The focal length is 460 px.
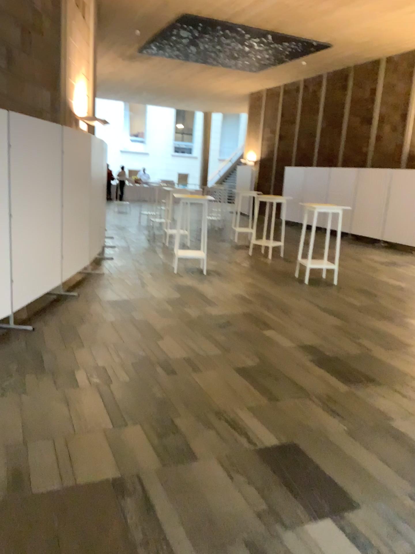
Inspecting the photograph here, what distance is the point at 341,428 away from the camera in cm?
294

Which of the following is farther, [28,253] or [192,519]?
[28,253]

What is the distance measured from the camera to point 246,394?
335 cm

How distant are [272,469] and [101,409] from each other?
1163mm

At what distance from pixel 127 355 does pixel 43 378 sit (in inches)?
29.8

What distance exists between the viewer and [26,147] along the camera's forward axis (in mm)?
4254

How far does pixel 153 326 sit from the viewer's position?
15.2 feet

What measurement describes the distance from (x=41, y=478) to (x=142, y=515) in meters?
0.58

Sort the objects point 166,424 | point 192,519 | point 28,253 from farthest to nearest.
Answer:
point 28,253, point 166,424, point 192,519

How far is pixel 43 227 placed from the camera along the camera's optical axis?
15.6ft

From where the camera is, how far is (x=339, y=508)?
2217mm

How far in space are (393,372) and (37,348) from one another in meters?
3.02

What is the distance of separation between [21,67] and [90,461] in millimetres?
3958

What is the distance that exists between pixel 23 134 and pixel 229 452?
3.31m

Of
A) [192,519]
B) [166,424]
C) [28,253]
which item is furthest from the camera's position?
[28,253]

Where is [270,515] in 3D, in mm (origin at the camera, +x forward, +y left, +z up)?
(2150, -289, -1118)

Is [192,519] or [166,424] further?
[166,424]

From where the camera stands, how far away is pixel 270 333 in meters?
4.70

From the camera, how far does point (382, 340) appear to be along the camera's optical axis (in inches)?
183

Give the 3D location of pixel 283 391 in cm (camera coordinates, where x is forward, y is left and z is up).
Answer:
(342, -56, -86)

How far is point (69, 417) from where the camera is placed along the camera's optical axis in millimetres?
2852

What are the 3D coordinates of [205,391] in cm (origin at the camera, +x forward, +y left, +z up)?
(334, 2, -84)
